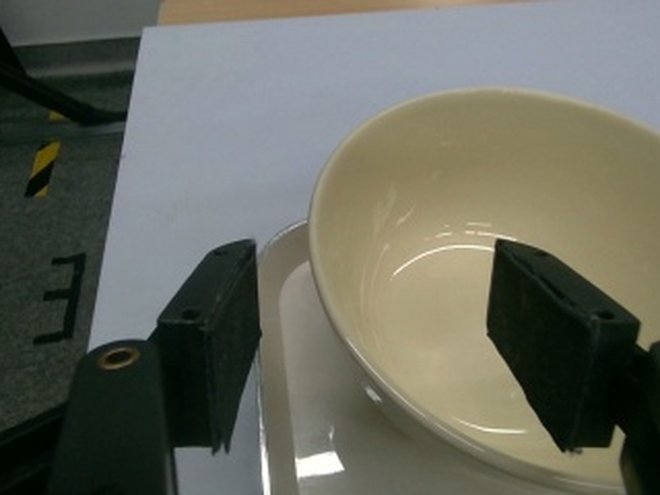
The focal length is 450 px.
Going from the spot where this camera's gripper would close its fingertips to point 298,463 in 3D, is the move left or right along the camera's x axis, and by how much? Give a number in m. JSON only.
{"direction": "left", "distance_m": 0.020}

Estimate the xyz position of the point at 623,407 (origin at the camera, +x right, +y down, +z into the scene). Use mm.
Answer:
(45, 25, 69)

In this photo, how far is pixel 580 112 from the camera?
144 millimetres

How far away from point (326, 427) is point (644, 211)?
0.403 ft

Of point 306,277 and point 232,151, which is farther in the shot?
point 232,151

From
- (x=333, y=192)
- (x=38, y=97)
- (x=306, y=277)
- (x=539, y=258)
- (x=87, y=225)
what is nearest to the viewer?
(x=539, y=258)

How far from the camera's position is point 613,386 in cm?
7.0

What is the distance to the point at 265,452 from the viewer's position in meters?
0.12

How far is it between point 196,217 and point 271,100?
88 millimetres

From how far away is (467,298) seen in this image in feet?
0.57

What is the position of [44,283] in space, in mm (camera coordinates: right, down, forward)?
(-575, 73, 887)

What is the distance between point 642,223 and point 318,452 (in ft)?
0.41

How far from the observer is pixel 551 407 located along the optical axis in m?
0.08

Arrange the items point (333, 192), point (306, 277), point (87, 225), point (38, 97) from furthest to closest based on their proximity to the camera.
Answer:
1. point (38, 97)
2. point (87, 225)
3. point (306, 277)
4. point (333, 192)

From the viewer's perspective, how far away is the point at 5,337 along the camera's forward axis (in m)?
0.82

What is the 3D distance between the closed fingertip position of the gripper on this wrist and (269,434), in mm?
61

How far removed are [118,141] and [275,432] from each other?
3.824 ft

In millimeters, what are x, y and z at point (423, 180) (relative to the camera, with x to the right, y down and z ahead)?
(33, -24, 159)

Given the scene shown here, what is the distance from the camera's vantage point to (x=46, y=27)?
1.19 meters

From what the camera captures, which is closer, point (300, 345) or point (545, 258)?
point (545, 258)

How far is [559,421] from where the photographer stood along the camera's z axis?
0.08 meters

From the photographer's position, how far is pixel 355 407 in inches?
5.89

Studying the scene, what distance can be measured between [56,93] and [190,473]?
1.21m

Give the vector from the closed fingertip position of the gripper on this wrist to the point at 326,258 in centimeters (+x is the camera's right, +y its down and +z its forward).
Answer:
(-1.1, -0.3, 0.2)

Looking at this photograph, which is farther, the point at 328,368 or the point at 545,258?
the point at 328,368

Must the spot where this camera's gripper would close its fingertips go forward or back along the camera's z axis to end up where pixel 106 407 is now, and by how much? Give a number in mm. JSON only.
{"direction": "back", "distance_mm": 56}

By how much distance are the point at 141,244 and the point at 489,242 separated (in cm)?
14.3
